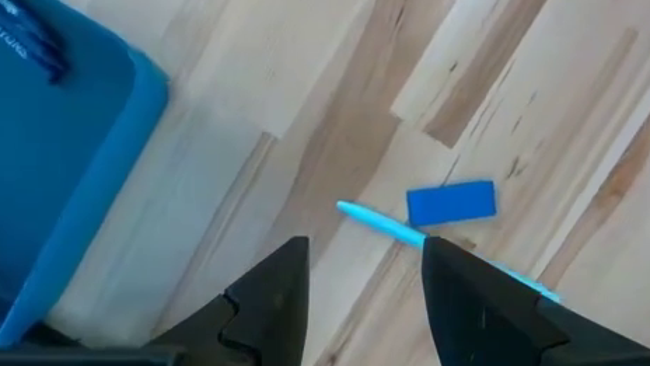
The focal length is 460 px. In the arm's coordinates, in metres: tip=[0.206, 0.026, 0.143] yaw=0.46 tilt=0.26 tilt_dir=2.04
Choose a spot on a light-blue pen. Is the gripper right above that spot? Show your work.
Light-blue pen: pixel (355, 211)
Where the gripper would land: (351, 189)
Error right in the image: about 0.002 m
Error up in the image: about -0.012 m
Image right, in the arm's axes = (cos(yaw), sin(yaw)) = (cos(0.46), sin(0.46)) = (0.896, 0.444)
Image up, in the arm's axes = (-sin(yaw), cos(yaw)) = (-0.444, 0.896)
Move = error right * image right + error up * image up = 0.002 * (0.896, 0.444) + (-0.012) * (-0.444, 0.896) = (0.007, -0.010) m
Goal = tip + move = (0.206, 0.026) + (0.007, -0.010) = (0.213, 0.016) m
Length of the move = sqrt(0.007^2 + (-0.010)^2) = 0.012 m
Lined up (within 0.02 m)? 0.012 < 0.02, so yes
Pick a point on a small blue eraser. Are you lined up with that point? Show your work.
Small blue eraser: pixel (461, 202)
Where the gripper would land: (351, 189)
Error right in the image: about 0.065 m
Error up in the image: about -0.008 m
Image right, in the arm's axes = (cos(yaw), sin(yaw)) = (cos(0.46), sin(0.46)) = (0.896, 0.444)
Image up, in the arm's axes = (-sin(yaw), cos(yaw)) = (-0.444, 0.896)
Move = error right * image right + error up * image up = 0.065 * (0.896, 0.444) + (-0.008) * (-0.444, 0.896) = (0.062, 0.022) m
Goal = tip + move = (0.206, 0.026) + (0.062, 0.022) = (0.268, 0.048) m
Length of the move = sqrt(0.062^2 + 0.022^2) = 0.066 m
Lined up (within 0.02 m)? 0.066 >= 0.02, so no
